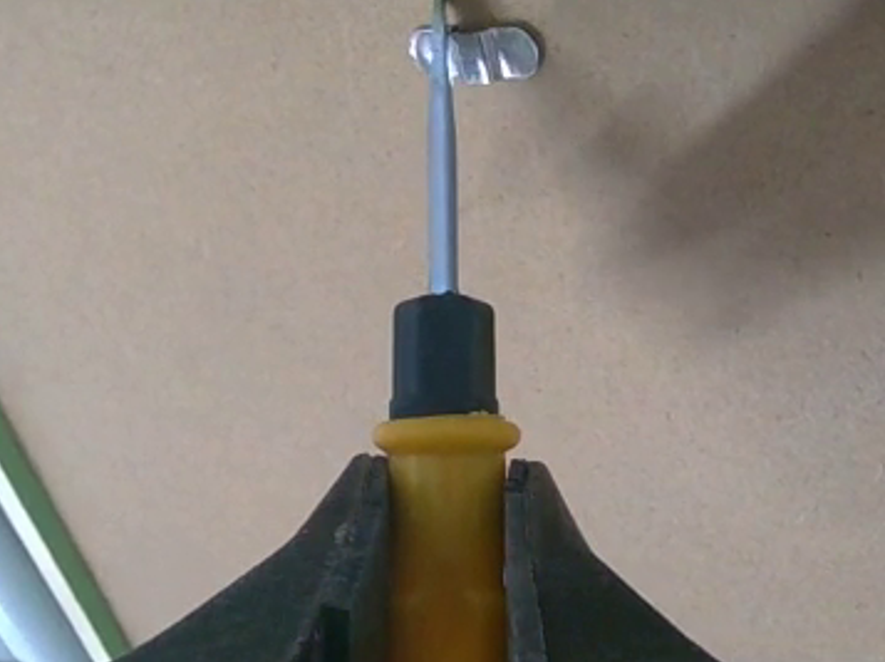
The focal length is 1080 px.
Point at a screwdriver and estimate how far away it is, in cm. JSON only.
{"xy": [444, 437], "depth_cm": 13.1}
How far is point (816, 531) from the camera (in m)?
0.184
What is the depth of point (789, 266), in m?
0.156
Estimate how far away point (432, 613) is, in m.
0.089
